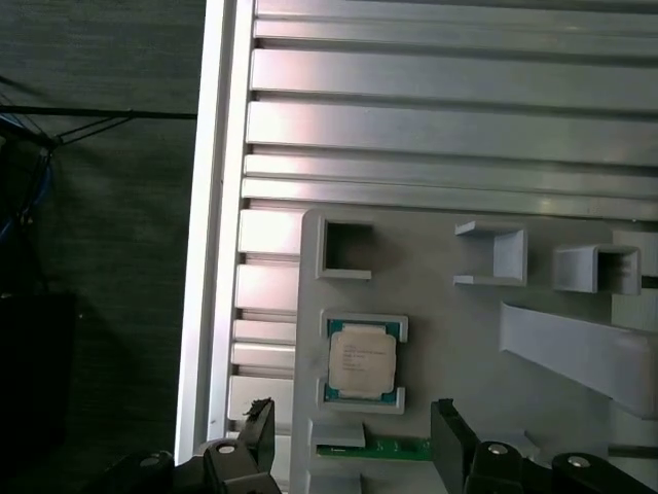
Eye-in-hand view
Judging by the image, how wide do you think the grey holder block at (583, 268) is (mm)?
about 29 mm

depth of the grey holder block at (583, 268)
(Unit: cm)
about 25.1 cm

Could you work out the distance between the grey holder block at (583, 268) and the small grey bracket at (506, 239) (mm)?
about 48 mm

